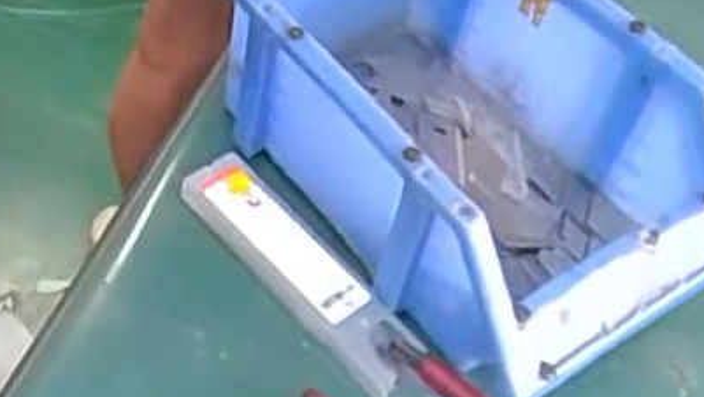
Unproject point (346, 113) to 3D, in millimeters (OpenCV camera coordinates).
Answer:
(-2, -28, 371)

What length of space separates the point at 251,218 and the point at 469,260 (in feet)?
0.308

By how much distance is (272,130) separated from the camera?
430 mm

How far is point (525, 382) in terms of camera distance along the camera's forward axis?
0.361 metres

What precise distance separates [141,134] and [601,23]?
61.7cm

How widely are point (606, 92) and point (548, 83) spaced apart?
2.8cm

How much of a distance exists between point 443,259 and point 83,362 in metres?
0.126

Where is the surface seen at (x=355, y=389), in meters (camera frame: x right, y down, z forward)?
(0.001, 0.064, 0.384)

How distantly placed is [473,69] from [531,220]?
0.077 m

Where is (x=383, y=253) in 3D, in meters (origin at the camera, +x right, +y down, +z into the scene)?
(0.011, 0.019, 0.400)

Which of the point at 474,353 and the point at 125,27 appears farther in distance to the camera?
the point at 125,27

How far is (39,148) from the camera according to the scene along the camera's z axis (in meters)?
1.323

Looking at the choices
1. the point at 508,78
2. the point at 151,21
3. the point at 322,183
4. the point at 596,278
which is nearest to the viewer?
the point at 596,278

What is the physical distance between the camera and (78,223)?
128.0cm

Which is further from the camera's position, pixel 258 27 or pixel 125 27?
pixel 125 27

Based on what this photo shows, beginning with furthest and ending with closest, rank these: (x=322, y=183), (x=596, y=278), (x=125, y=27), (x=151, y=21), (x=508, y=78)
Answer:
(x=125, y=27)
(x=151, y=21)
(x=508, y=78)
(x=322, y=183)
(x=596, y=278)

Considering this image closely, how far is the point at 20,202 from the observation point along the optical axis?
128.7 cm

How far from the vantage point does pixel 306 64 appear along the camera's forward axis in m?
0.379

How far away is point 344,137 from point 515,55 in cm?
11.1

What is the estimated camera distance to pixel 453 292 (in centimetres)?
37.9

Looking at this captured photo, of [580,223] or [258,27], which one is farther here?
[580,223]

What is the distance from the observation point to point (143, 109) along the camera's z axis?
940mm

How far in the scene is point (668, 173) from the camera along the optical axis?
0.423 metres
